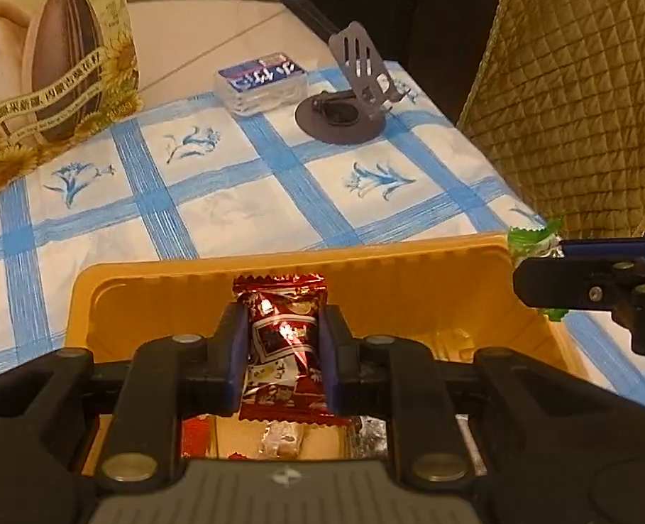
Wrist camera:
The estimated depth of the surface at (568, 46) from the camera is 28 in.
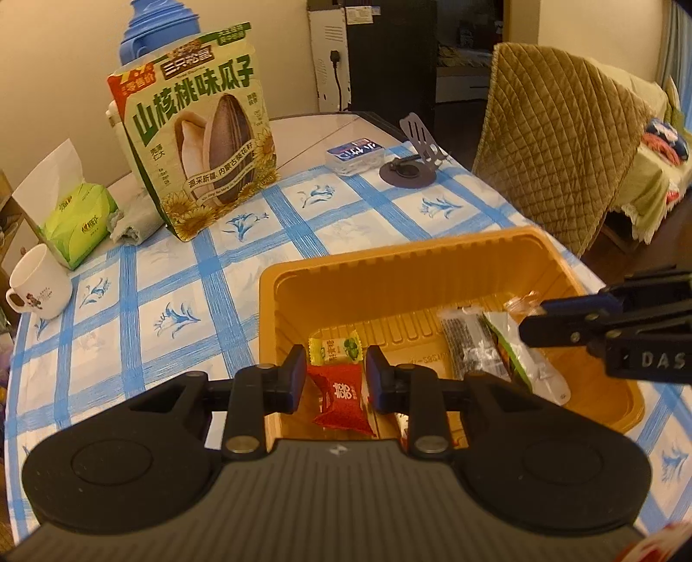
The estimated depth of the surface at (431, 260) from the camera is 11 in.
